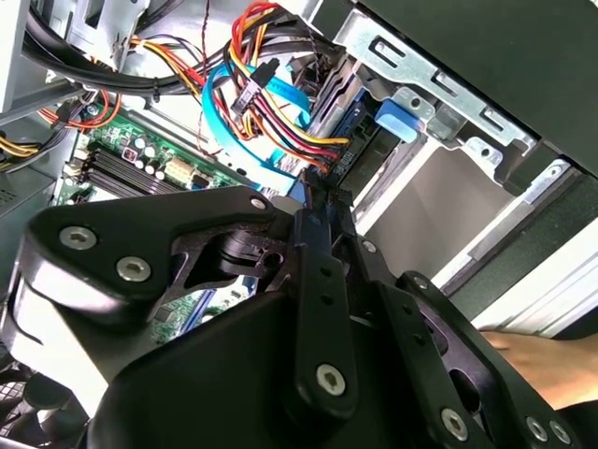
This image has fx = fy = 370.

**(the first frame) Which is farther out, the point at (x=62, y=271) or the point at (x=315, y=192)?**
point at (x=315, y=192)

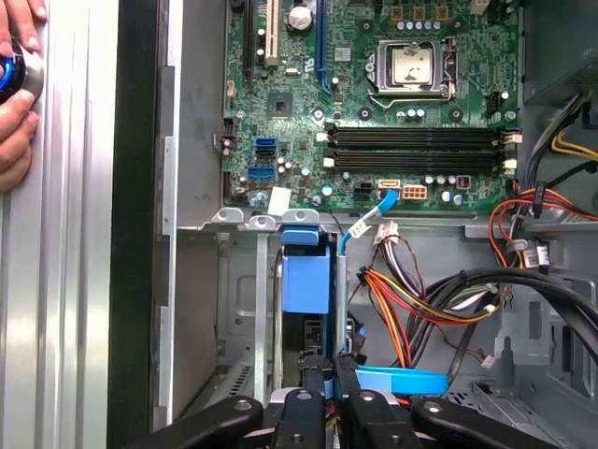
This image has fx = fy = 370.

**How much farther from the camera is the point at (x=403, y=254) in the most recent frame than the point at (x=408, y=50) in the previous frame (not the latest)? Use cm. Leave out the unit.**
19.7

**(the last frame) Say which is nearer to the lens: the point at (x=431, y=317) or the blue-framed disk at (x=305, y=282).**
blue-framed disk at (x=305, y=282)

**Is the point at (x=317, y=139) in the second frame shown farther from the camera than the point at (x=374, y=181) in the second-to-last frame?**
yes

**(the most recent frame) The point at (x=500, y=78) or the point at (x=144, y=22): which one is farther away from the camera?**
point at (x=500, y=78)

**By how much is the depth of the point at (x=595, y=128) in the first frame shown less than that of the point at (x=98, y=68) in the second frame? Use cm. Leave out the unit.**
22.2

